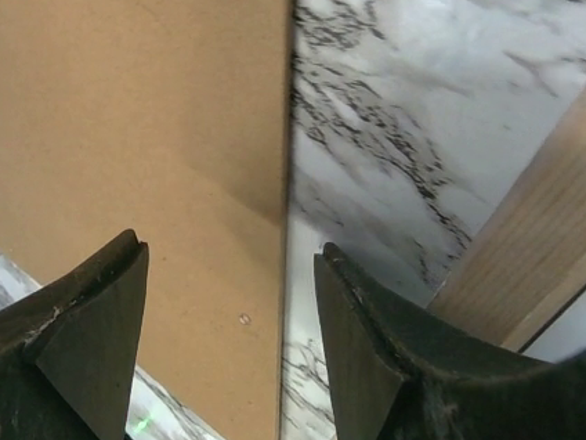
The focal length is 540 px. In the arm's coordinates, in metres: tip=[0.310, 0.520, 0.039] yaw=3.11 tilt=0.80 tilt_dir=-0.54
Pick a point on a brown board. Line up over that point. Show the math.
Brown board: pixel (82, 4)
Spot straight below the gripper: (272, 227)
Offset right in the picture ≈ -0.079 m
Offset up in the picture ≈ 0.056 m
Picture right, in the arm's axes = (cos(yaw), sin(yaw)) = (cos(3.11), sin(3.11)) = (-1.000, 0.032)
Picture up, in the arm's axes = (-sin(yaw), cos(yaw)) = (-0.032, -1.000)
Move = offset right × picture right + offset up × picture up = -0.079 × (-1.000, 0.032) + 0.056 × (-0.032, -1.000) = (0.077, -0.059) m
Target = tip + move = (0.310, 0.520) + (0.077, -0.059) = (0.387, 0.461) m
Distance to move = √(0.077² + (-0.059)²) = 0.097 m
Already lined up (within 0.02 m)? 0.097 ≥ 0.02, so no
